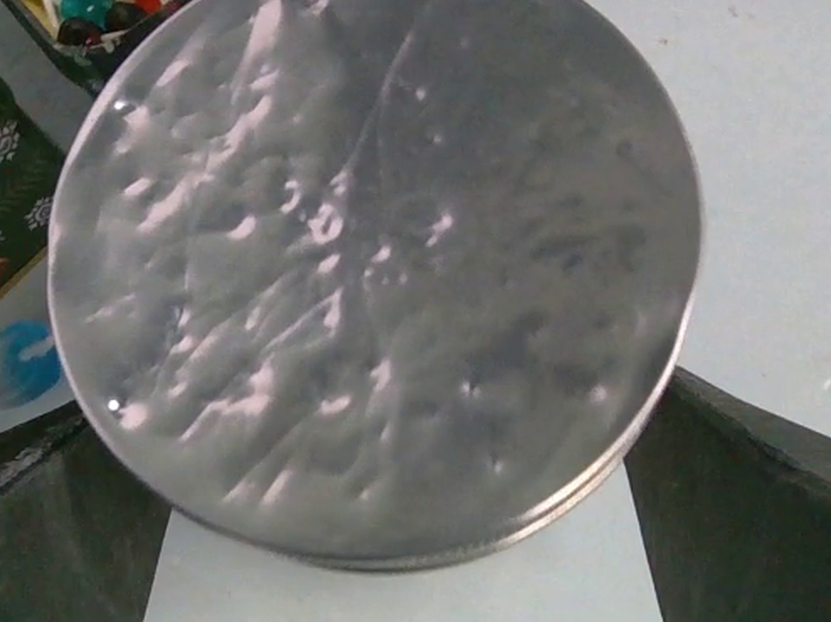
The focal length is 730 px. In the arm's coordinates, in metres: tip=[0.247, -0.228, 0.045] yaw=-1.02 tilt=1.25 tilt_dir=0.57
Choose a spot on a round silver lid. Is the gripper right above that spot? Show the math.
Round silver lid: pixel (377, 224)
Going straight down, the gripper lands at: (398, 363)
Gap right in the picture: about 0.002 m
Gap up in the picture: about 0.000 m
Picture right, in the arm's axes = (cos(yaw), sin(yaw)) = (cos(-1.02), sin(-1.02)) = (0.523, -0.852)
Picture up, in the arm's axes = (-sin(yaw), cos(yaw)) = (0.852, 0.523)
Move = gap right * picture right + gap up * picture up = 0.002 * (0.523, -0.852) + 0.000 * (0.852, 0.523) = (0.001, -0.002) m
New position = tip + move = (0.247, -0.228) + (0.001, -0.002) = (0.248, -0.230) m
Length of the move = sqrt(0.001^2 + (-0.002)^2) = 0.002 m
Lined up (within 0.02 m)? 0.002 < 0.02, so yes
